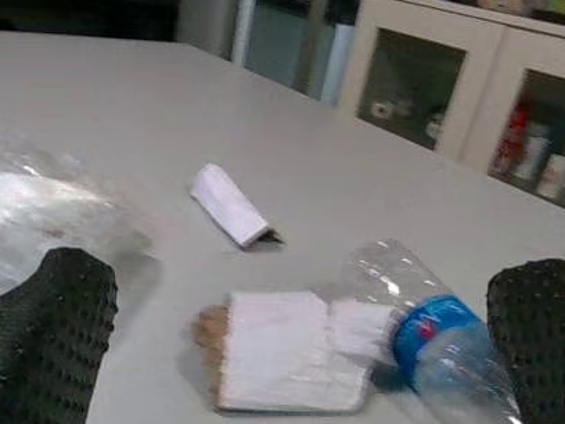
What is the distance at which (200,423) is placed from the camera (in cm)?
24.2

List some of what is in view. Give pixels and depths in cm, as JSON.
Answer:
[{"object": "blue label", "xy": [442, 341], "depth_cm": 26.2}, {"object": "small white rolled scrap", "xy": [226, 204], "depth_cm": 42.4}]

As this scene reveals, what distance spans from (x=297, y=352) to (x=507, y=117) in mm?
932

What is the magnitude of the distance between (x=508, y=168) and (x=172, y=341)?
3.249 ft

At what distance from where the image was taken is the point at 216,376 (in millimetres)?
249

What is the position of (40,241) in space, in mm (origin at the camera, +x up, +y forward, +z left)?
(-15, 279, 123)

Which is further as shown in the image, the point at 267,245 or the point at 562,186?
the point at 562,186

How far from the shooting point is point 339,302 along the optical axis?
11.62 inches

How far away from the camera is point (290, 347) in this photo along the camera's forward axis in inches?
10.58

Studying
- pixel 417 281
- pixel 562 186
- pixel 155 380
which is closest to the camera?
pixel 155 380

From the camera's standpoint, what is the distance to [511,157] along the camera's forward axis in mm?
1118

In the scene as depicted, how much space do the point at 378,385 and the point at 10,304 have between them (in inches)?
9.54

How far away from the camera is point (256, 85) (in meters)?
0.908

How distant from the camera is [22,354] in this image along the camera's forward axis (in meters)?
0.064

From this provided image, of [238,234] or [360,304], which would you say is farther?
[238,234]

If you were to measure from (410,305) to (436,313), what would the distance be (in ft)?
0.081

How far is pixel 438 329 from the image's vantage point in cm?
27.1

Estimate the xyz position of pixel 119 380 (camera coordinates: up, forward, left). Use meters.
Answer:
(-0.079, 0.257, 0.077)
